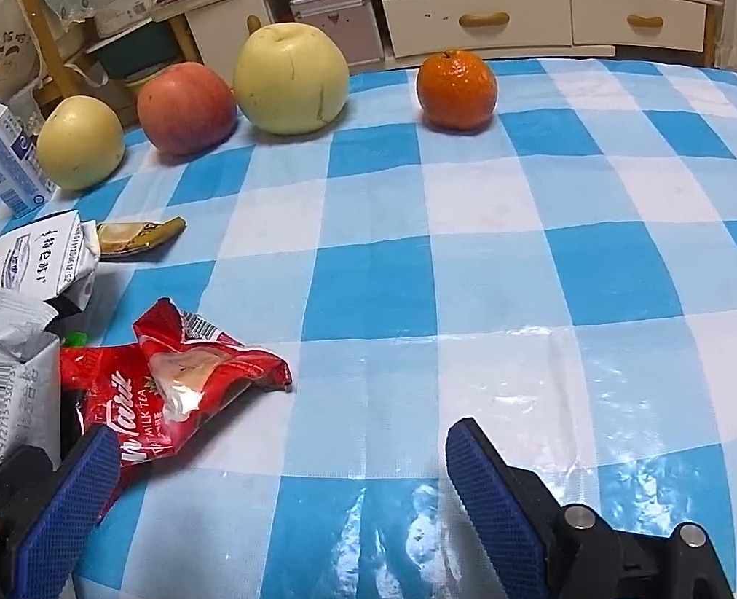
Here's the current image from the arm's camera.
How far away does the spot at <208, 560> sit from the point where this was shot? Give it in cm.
Roughly 13.2 centimeters from the viewpoint.

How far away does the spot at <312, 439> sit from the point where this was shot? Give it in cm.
Roughly 15.8 centimeters from the viewpoint.

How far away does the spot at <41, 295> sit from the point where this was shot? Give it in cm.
Roughly 17.0 centimeters from the viewpoint.

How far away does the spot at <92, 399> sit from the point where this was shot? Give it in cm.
Roughly 14.0 centimeters from the viewpoint.

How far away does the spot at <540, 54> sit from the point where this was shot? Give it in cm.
Roughly 112.0 centimeters from the viewpoint.

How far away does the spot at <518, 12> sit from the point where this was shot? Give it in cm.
Roughly 102.9 centimeters from the viewpoint.

